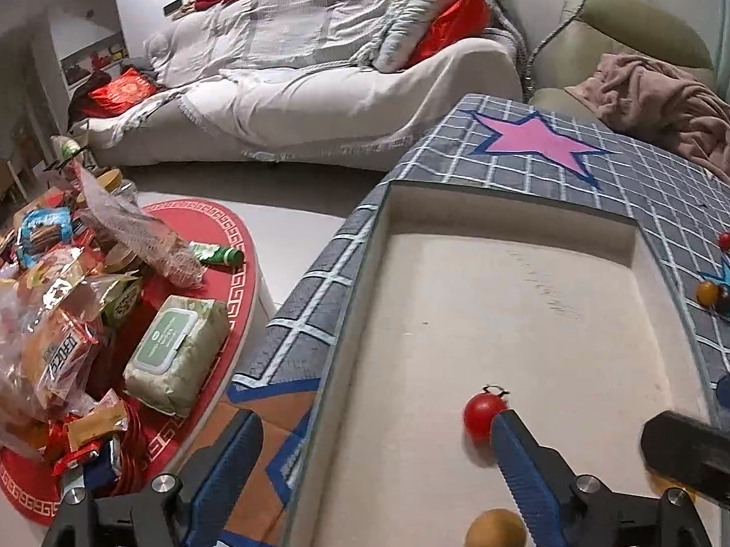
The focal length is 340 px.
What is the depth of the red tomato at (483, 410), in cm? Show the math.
Real size ≈ 2.2 cm
Opposite edges: (469, 436), (493, 393)
Apparent size = √((493 − 469)² + (436 − 393)²) = 49 px
Depth = focal length × real size ÷ apparent size = 340 × 2.2 ÷ 49 = 15.3 cm
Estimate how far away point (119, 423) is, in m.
0.303
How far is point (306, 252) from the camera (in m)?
1.089
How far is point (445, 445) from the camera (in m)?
0.153
